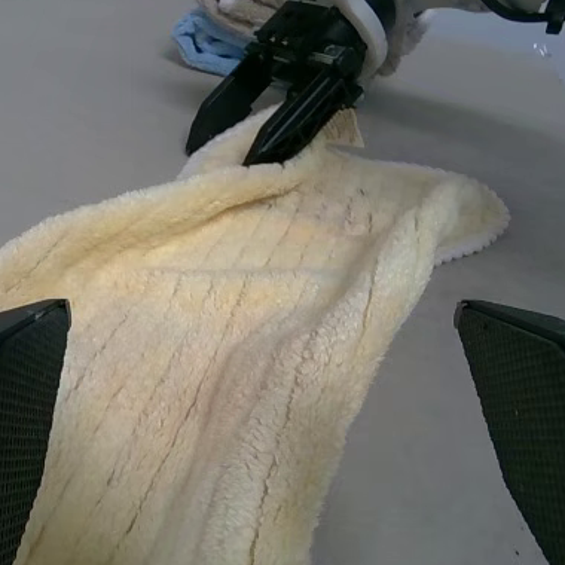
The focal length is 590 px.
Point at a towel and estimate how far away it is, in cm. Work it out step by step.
Position in the image: (213, 49)
Endpoints: (191, 67), (218, 26)
Apparent span = sqrt((218 - 191)^2 + (67 - 26)^2) = 49 px
Physical span: about 3.5 cm
Distance = focal length * physical span / apparent span = 590 * 3.5 / 49 = 42.1 cm
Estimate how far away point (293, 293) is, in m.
0.225
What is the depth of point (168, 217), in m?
0.251
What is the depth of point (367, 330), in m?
0.179
